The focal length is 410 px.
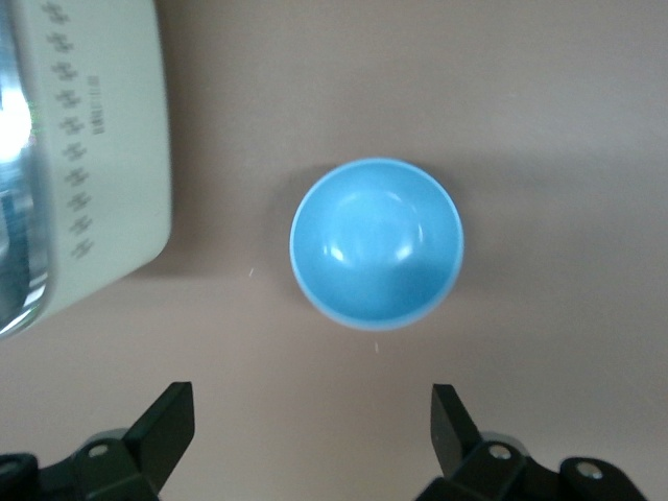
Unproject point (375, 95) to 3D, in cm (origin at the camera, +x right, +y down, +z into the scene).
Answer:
(3.2, -13.4, 33.9)

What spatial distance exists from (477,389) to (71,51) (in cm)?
41.3

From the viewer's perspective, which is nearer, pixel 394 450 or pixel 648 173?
pixel 648 173

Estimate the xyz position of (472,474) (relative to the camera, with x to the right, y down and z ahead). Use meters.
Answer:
(0.032, 0.052, 0.095)

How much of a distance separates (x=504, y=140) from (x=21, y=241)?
1.133 ft

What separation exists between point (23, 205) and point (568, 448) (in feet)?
1.637

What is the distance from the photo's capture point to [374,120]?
13.55 inches

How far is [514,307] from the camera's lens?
0.380 metres

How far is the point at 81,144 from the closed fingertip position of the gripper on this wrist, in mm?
184

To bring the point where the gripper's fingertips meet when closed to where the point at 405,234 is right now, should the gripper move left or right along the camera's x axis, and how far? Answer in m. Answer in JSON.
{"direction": "right", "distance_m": 0.069}

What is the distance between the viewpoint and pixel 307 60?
1.091 ft

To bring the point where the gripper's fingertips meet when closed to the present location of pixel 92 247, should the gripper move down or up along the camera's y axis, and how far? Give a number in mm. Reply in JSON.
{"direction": "up", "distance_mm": 66}

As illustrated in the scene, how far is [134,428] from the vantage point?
0.117 meters

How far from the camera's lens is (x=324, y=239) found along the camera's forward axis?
0.347 metres

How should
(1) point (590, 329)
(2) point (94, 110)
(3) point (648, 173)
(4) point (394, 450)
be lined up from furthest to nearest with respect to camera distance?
(4) point (394, 450) > (1) point (590, 329) > (3) point (648, 173) > (2) point (94, 110)

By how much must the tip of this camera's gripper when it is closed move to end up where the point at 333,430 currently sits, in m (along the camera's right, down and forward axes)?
(0.006, 0.117, 0.248)

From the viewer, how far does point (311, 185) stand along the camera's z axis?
35.9 centimetres

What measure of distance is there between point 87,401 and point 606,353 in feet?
1.703

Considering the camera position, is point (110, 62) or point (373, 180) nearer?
point (110, 62)

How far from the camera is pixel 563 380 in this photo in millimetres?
396

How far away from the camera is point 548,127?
1.124ft

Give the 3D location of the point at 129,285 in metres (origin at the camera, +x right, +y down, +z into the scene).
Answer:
(-0.196, 0.029, 0.380)

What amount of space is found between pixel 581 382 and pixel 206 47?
46.4 centimetres

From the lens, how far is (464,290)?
1.241ft

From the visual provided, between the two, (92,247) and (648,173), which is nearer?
(92,247)

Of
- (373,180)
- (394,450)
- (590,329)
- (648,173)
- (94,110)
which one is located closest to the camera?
(94,110)

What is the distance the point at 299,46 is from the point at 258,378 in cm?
30.5
